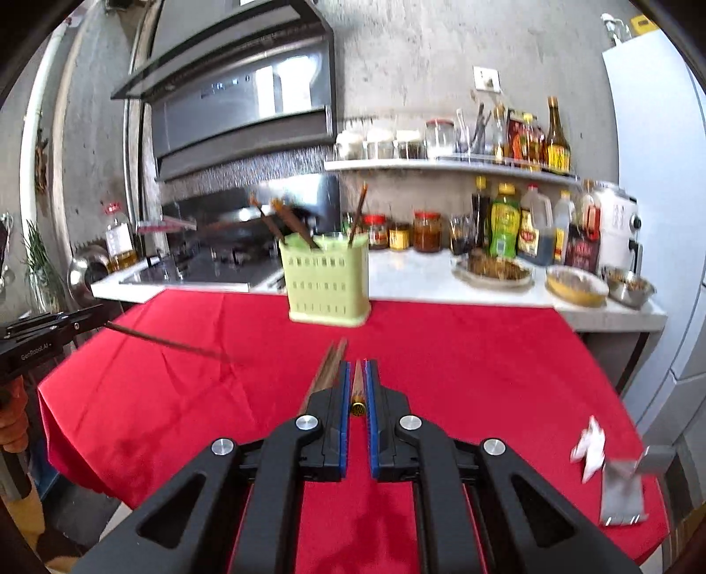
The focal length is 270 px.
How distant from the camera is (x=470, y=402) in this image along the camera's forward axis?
0.279 metres

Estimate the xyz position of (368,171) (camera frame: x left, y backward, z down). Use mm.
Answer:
(-41, -835, -435)

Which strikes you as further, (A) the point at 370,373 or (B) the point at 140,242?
(B) the point at 140,242

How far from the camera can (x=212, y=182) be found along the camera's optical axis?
0.955m

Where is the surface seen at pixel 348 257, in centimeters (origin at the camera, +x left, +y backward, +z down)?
(1.2, -40.6, -6.7)

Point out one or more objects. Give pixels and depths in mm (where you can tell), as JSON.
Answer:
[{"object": "white counter", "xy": [441, 282], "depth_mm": 618}, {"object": "green slotted holder", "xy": [329, 282], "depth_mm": 431}, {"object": "white scrap", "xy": [588, 445]}]

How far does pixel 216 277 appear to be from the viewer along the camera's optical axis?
2.279 ft

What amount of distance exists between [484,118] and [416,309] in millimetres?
610

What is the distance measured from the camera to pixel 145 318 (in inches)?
19.52

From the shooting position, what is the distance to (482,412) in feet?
0.862

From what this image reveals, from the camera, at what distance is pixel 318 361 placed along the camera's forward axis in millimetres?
368

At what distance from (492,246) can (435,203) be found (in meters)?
0.235

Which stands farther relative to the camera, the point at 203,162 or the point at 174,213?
the point at 174,213

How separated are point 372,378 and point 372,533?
0.532 ft

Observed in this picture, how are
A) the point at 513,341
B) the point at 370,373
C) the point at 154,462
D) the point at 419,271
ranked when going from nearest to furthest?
the point at 370,373 < the point at 154,462 < the point at 513,341 < the point at 419,271

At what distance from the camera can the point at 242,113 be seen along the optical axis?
0.755 m

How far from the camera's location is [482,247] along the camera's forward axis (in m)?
0.800

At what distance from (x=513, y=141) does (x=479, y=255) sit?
40.2 centimetres
